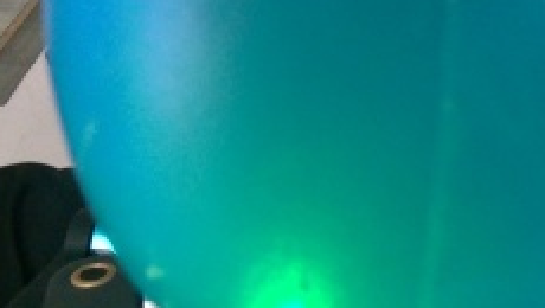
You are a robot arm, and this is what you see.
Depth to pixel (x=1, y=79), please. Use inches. 60.7 in
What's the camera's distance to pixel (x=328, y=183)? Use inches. 2.0 in
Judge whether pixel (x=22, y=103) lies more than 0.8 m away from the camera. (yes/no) yes
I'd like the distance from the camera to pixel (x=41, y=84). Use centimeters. 151.2 cm
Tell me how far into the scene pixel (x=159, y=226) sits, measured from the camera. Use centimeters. 5.7 cm
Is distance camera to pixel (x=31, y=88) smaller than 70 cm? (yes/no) no
